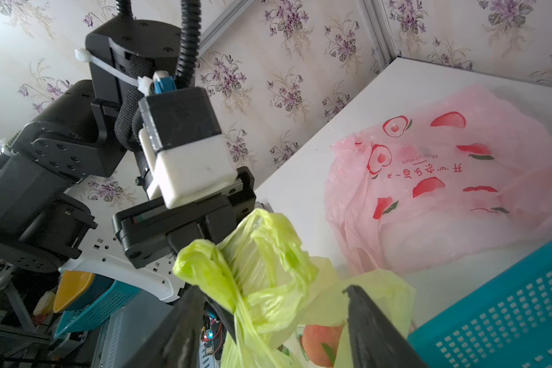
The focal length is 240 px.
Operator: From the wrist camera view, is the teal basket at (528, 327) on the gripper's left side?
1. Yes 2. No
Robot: 2. No
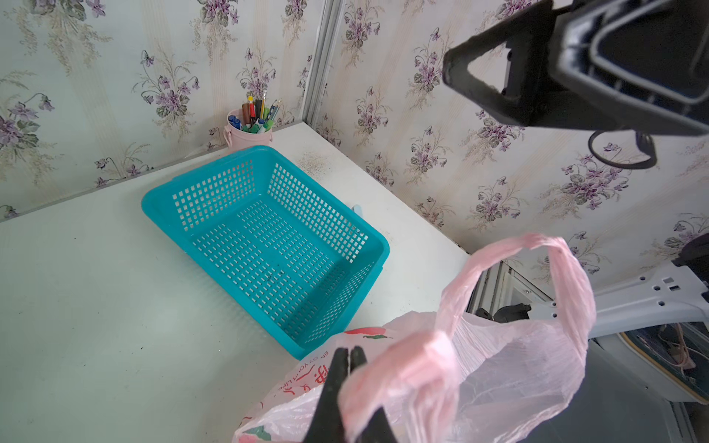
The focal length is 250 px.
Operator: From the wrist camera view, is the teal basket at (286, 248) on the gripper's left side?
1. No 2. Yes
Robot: 2. Yes
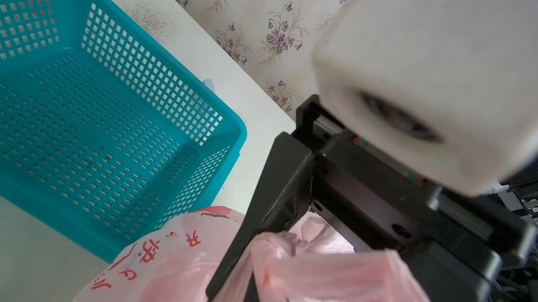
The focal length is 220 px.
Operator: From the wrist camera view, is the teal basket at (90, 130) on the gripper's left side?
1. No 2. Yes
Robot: 2. Yes
